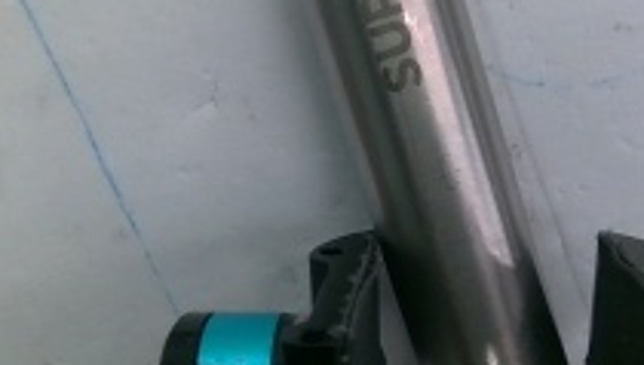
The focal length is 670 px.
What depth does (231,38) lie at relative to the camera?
0.355 feet

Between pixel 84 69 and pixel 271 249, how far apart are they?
39 mm

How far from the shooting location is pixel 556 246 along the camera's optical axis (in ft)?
0.350

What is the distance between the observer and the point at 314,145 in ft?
0.356

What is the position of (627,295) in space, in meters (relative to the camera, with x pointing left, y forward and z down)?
(-0.038, 0.077, 0.014)

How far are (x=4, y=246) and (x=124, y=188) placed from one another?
0.021 m

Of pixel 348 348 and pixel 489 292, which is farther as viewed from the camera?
pixel 489 292

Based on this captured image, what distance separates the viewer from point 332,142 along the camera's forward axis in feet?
0.355

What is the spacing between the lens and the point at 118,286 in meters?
0.112

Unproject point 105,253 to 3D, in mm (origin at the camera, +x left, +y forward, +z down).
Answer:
(34, 112, 12)

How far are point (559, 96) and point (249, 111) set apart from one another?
49mm

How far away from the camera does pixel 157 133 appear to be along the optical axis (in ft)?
0.361

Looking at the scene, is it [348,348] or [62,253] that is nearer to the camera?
[348,348]

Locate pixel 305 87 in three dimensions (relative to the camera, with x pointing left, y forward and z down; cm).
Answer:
(0.2, 10.8, -1.5)

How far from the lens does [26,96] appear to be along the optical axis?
0.111 metres

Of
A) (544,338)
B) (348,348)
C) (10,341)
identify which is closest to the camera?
(348,348)

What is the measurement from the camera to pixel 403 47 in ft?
0.306

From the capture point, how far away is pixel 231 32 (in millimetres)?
108

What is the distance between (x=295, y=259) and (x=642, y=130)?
61 millimetres

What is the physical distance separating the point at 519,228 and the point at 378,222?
0.021 m

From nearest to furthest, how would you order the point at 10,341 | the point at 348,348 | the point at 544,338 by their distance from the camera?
the point at 348,348, the point at 544,338, the point at 10,341

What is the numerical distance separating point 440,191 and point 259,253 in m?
0.033

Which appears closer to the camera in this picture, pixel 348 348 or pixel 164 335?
pixel 348 348
